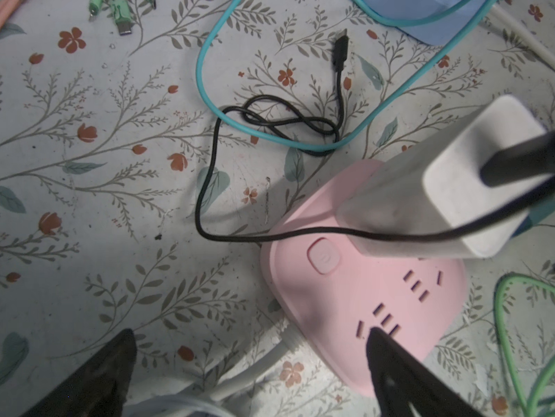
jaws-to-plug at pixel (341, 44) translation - right: 0.07 m, up: 0.11 m, forward: 0.14 m
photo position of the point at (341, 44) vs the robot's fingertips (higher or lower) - higher
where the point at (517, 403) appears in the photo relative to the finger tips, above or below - below
